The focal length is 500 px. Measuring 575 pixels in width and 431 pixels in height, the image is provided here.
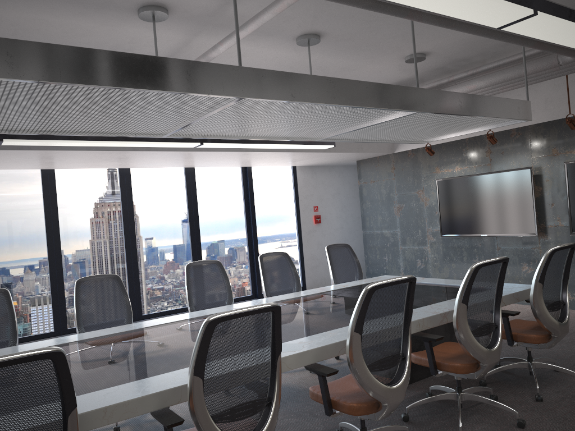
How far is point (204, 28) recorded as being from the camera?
4610 mm

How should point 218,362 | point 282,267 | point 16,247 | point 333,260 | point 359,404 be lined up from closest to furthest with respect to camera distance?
1. point 218,362
2. point 359,404
3. point 282,267
4. point 333,260
5. point 16,247

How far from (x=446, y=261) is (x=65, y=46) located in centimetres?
704

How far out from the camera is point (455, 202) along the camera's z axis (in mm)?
7859

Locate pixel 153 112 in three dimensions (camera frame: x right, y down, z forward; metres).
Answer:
(-0.89, -0.69, 3.32)

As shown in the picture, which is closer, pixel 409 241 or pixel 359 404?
pixel 359 404

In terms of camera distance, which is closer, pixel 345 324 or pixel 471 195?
pixel 345 324

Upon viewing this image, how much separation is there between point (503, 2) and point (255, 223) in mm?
7402

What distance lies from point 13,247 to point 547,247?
7.55 metres

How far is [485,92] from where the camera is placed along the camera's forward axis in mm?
5844

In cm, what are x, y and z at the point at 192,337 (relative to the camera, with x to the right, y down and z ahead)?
(-68, 87, 354)

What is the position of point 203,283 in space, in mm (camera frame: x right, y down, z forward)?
(-854, 694, 5066)

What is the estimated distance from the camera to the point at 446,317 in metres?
3.67

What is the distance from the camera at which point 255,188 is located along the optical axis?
31.2 feet

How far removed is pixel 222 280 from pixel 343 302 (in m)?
1.39

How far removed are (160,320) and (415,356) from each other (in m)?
2.14

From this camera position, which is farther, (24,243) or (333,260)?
(24,243)

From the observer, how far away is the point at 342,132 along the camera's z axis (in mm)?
4718

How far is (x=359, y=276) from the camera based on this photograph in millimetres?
6098

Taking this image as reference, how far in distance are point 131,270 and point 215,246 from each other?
159 centimetres

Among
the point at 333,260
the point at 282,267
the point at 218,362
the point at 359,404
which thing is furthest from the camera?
the point at 333,260

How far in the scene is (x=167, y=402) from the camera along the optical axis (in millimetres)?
2439

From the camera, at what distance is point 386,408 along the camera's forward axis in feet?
9.17
